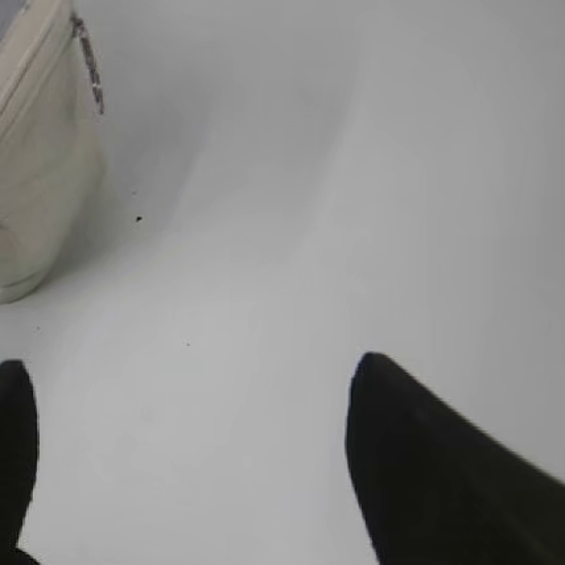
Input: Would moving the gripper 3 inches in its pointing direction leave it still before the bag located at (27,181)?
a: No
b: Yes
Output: b
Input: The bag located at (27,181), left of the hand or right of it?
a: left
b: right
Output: a
